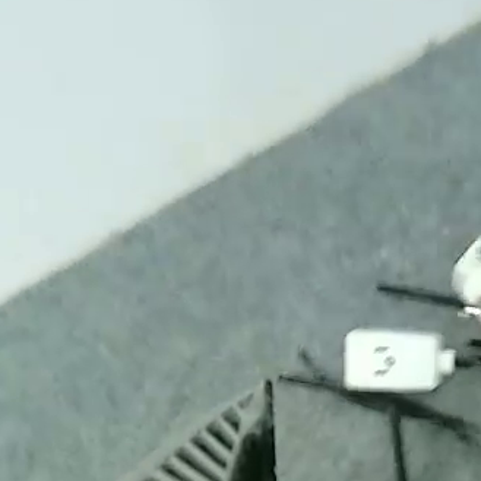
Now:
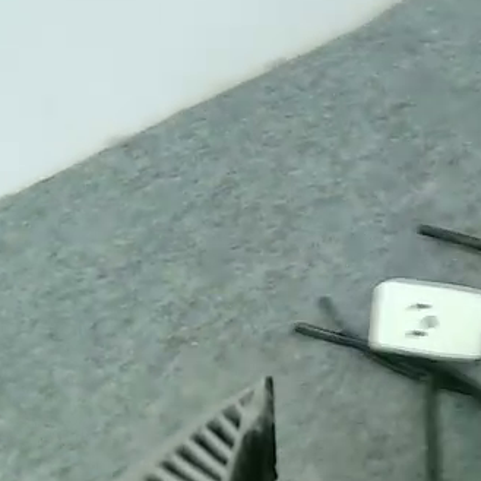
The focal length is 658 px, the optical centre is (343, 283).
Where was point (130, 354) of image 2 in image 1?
[143, 415]
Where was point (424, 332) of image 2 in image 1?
[387, 370]
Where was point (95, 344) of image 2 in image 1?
[112, 408]
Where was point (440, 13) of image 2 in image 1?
[384, 104]
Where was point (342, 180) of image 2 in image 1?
[311, 252]
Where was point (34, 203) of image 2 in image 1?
[47, 294]
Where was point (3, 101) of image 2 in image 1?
[18, 210]
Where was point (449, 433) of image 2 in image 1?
[413, 452]
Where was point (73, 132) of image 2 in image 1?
[78, 230]
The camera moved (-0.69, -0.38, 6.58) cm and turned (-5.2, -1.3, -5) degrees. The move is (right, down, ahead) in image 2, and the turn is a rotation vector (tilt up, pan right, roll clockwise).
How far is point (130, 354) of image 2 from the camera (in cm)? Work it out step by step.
Match in image 1: (143, 415)
Lens distortion: small
With the camera's turn undone = (143, 415) rotated by (5.2, 1.3, 5) degrees = (154, 336)
Disparity in x = 154 - 130 = 24 px
Pixels from centre = 154 - 343 = -189 px
Depth = (focal length * move right - pixels from centre * move ahead) / disparity = (658 * (-0.69) - (-189) * 6.58) / 24 = (-454.02 - (-1243.62)) / 24 = 789.6 / 24 = 32.9 cm
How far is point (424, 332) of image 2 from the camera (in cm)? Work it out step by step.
Match in image 1: (387, 370)
Lens distortion: small
With the camera's turn undone = (387, 370) rotated by (5.2, 1.3, 5) degrees = (396, 314)
Disparity in x = 396 - 424 = -28 px
Pixels from centre = 396 - 343 = 53 px
Depth = (focal length * move right - pixels from centre * move ahead) / disparity = (658 * (-0.69) - 53 * 6.58) / (-28) = (-454.02 - 348.74) / (-28) = -802.76 / (-28) = 28.7 cm
